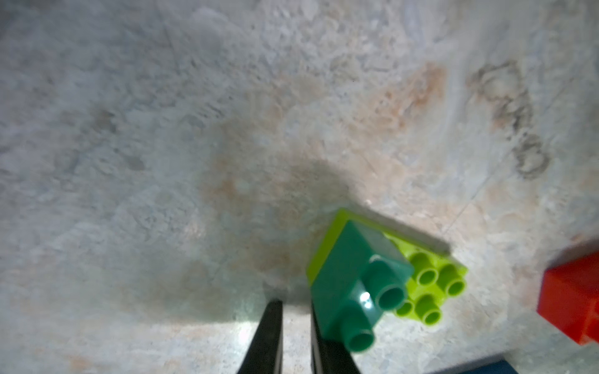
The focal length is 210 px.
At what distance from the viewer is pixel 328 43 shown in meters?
0.064

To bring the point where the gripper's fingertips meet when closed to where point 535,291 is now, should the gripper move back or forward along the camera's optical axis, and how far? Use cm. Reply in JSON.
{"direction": "forward", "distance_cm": 2.0}

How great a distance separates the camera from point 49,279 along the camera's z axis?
3.07 inches

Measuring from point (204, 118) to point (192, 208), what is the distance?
0.030m

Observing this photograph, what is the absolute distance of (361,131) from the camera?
0.074 metres

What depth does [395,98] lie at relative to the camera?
0.072 meters

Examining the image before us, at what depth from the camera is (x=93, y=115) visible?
6.3 cm

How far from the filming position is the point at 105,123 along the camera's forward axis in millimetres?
64

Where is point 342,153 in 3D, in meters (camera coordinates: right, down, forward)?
(0.017, -0.013, 0.076)

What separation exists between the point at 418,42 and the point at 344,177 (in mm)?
47

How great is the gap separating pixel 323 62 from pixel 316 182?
37 millimetres

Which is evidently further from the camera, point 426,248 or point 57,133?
point 426,248

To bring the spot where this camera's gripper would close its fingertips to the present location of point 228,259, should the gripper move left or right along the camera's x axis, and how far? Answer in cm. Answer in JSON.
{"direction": "left", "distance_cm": 2.7}

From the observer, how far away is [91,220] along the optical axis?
0.073 m

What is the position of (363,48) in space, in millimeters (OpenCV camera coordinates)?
(21, -41, 65)

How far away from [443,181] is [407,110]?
33 millimetres

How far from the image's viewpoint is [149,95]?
0.063 m

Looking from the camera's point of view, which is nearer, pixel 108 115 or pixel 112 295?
pixel 108 115

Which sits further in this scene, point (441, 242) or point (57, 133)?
point (441, 242)

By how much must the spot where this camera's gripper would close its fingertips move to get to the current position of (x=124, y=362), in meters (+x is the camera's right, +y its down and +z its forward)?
(-0.078, 0.023, 0.000)

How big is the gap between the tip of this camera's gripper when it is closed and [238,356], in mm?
40

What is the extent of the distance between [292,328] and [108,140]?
0.102 m

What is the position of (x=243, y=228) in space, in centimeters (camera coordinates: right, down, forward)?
(-2.0, 1.4, 8.1)

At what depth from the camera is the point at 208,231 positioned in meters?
0.080

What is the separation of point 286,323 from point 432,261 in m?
0.070
